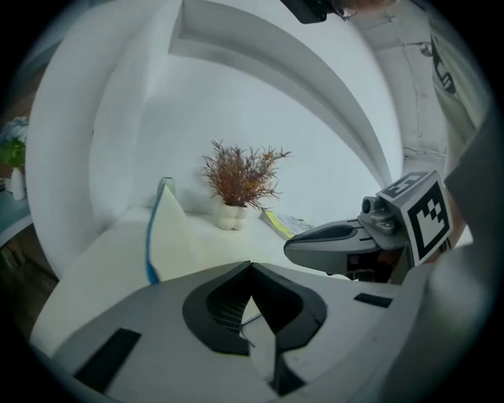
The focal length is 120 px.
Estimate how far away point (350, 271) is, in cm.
8.8
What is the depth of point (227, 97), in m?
0.328
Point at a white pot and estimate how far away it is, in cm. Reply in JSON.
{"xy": [231, 217], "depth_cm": 34.9}
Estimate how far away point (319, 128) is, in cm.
51.8
